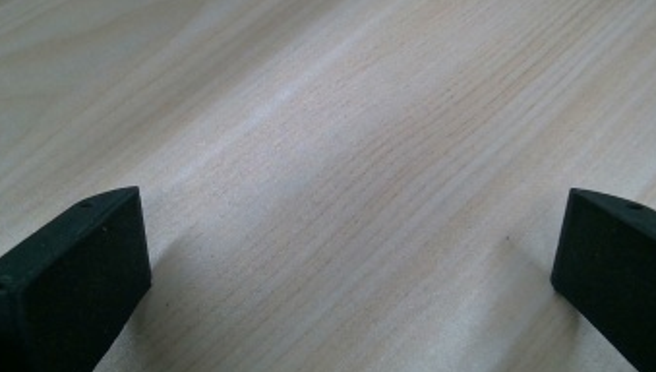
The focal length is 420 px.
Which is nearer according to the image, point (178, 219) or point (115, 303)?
point (115, 303)

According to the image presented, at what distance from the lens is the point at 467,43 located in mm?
207

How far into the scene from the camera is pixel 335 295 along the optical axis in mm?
150

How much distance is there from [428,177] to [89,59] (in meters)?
0.171

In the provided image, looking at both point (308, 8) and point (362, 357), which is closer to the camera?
point (362, 357)

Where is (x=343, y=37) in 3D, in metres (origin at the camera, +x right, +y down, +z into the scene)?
(0.007, -0.074, 0.208)

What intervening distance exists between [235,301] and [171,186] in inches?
2.18

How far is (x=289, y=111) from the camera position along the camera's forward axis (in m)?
0.187

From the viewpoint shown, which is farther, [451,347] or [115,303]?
[451,347]

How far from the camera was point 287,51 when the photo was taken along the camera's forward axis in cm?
20.4

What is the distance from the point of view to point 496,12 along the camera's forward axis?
21.8cm

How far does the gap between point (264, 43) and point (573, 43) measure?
152 mm

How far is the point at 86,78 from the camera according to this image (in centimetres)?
19.5

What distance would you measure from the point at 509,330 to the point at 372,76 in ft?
0.394

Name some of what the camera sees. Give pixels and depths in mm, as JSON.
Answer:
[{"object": "table", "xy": [337, 95], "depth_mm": 191}]

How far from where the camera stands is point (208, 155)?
0.177 m

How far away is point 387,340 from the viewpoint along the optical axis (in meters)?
0.143

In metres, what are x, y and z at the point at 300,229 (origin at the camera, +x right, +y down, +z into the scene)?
(-0.011, 0.017, 0.162)
